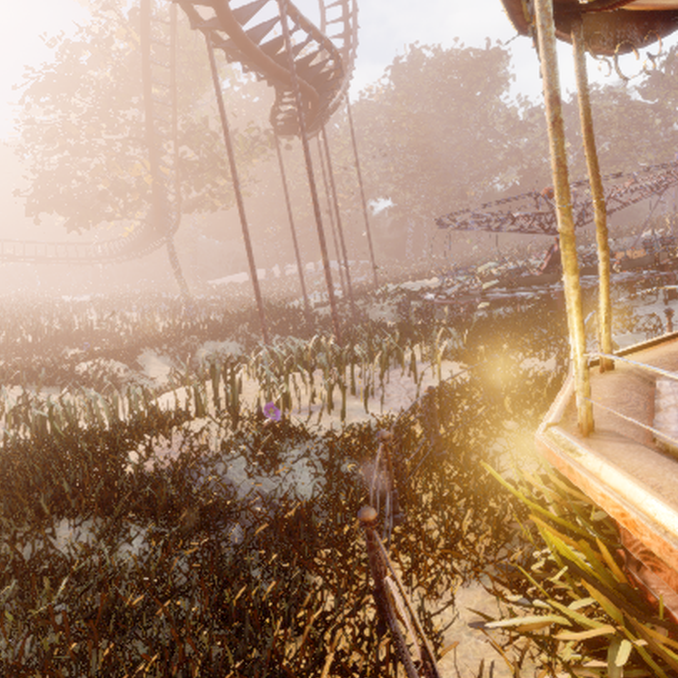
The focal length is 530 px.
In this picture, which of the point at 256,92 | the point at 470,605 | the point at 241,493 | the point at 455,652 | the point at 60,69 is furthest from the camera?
the point at 256,92

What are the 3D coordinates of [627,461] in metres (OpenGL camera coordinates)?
(1.80, -0.80, -3.67)

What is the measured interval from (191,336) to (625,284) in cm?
1833

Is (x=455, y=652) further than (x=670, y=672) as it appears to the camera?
Yes

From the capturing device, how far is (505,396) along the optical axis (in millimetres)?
10331

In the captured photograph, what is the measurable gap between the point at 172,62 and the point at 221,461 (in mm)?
23979

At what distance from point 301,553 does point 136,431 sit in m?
3.58

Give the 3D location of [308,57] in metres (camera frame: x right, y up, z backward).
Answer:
(-1.07, 8.22, -16.25)

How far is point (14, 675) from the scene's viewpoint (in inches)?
128

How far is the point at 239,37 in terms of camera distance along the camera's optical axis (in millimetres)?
13183

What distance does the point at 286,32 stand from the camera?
44.8 feet

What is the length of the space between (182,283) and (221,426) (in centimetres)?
2911

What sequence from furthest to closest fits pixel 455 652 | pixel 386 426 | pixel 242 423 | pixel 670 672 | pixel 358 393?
pixel 358 393
pixel 386 426
pixel 242 423
pixel 455 652
pixel 670 672

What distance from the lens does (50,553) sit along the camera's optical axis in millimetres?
5287

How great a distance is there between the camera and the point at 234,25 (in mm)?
12808

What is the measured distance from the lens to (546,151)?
83205 millimetres

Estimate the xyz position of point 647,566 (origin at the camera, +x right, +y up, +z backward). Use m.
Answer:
(2.07, -1.58, -3.93)

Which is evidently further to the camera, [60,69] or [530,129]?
[530,129]

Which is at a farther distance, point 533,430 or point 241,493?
point 533,430

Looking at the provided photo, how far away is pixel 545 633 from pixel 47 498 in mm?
5548

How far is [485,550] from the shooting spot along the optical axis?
566 cm

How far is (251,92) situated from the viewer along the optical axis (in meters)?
78.1

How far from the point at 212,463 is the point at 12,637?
11.0 feet
